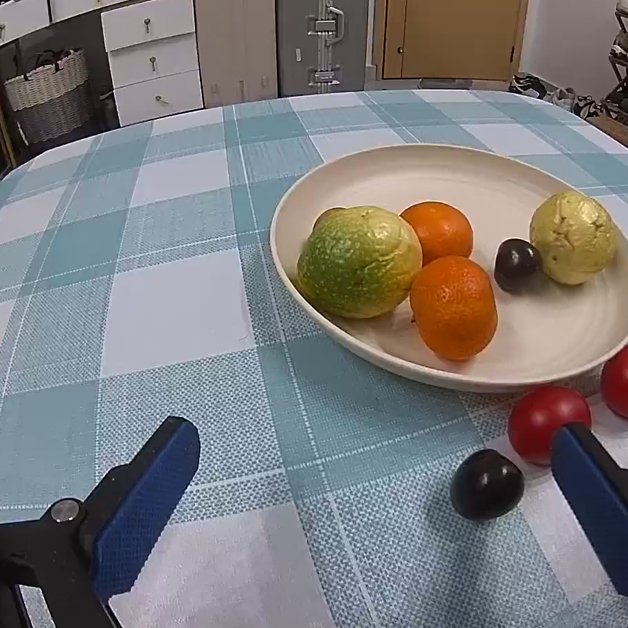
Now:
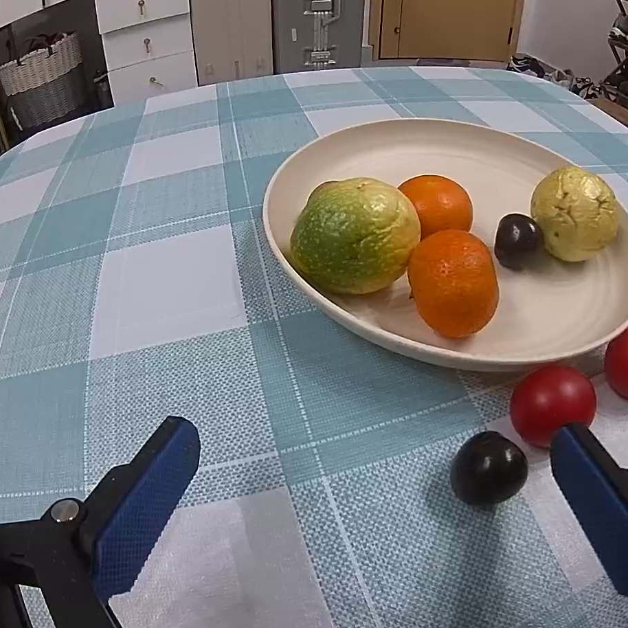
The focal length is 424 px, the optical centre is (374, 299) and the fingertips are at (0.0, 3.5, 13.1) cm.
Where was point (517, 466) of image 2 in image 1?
[515, 483]
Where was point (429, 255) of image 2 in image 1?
[430, 280]
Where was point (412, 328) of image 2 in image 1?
[414, 351]
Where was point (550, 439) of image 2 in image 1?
[546, 456]
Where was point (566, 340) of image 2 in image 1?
[563, 361]
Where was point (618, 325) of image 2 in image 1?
[613, 345]
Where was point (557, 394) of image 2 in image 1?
[554, 413]
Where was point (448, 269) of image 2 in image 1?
[448, 294]
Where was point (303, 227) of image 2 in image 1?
[309, 253]
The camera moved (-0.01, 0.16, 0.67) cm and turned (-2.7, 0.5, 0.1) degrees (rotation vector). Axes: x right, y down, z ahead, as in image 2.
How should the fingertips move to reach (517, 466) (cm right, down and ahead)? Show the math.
Same point in image 1: (515, 483)
Lens distortion: too large to triangulate
Depth by eye ≈ 11.5 cm
Right of the camera ≈ 4.3 cm
Down from the camera ≈ 5.0 cm
From the fingertips = (right, down, depth) - fingertips = (4.3, 5.0, 11.5) - (0.0, 3.5, 13.1) = (4.3, 1.5, -1.6) cm
If I closed now, would that point be between the fingertips? maybe
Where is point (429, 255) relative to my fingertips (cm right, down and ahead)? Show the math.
Same point in image 1: (430, 280)
Lens distortion: small
Without the rotation = (430, 280) rotated by (2.7, -0.5, -0.1) degrees = (426, 260)
Shift in y = 260 - 255 = 5 px, too small to triangulate
Depth by eye ≈ 15.2 cm
Right of the camera = (x - centre x) * depth / focal length = (429 - 374) * 15.2 / 424 = 2.0 cm
Down from the camera = (y - centre y) * depth / focal length = (255 - 299) * 15.2 / 424 = -1.6 cm
From the fingertips = (right, down, depth) - fingertips = (2.0, -1.6, 15.2) - (0.0, 3.5, 13.1) = (2.0, -5.1, 2.1) cm
If I closed now, would that point be between the fingertips? no
